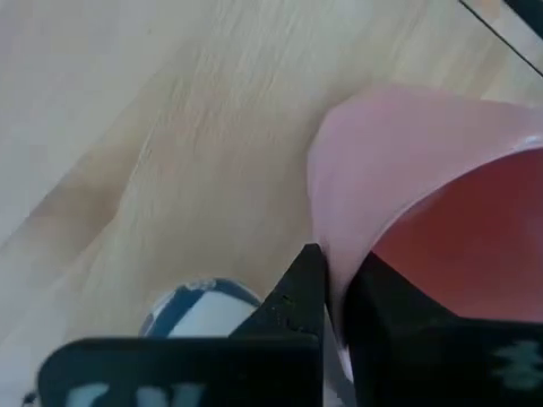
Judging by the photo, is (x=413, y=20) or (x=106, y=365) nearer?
(x=106, y=365)

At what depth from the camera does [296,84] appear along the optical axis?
0.533 ft

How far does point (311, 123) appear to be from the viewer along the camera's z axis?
170mm

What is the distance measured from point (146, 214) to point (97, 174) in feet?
0.506

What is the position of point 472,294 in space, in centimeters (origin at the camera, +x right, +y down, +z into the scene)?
(7.4, 3.3, 13.2)

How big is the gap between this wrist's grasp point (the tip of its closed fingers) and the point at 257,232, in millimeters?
72

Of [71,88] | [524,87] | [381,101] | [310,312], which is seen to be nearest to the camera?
[310,312]

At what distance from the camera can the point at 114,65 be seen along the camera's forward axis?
268 mm

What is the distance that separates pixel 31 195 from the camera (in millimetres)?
277

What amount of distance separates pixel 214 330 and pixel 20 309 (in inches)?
8.46

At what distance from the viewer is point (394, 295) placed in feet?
0.231

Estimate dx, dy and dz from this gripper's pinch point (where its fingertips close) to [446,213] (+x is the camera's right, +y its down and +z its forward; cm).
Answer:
(5.5, -1.5, 3.2)

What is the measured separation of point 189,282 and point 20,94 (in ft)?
0.637

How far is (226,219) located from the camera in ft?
0.561

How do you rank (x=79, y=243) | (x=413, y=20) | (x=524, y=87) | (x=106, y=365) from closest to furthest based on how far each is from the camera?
1. (x=106, y=365)
2. (x=413, y=20)
3. (x=524, y=87)
4. (x=79, y=243)

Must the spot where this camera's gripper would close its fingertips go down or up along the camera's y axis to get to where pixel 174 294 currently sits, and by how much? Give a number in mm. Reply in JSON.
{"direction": "down", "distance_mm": 24}

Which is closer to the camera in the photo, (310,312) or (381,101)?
(310,312)

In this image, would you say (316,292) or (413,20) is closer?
(316,292)

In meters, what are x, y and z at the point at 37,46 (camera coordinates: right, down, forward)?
(-0.158, -0.106, 0.251)

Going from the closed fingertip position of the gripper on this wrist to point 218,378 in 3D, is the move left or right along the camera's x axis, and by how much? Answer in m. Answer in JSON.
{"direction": "left", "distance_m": 0.019}

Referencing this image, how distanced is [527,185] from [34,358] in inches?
14.75

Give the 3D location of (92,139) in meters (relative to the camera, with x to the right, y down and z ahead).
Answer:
(-0.135, -0.048, 0.279)

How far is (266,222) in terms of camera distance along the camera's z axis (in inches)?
6.98

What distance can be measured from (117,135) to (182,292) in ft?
0.538

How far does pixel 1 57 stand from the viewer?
24.7 centimetres

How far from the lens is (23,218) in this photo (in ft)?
0.920

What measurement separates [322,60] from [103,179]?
20.4cm
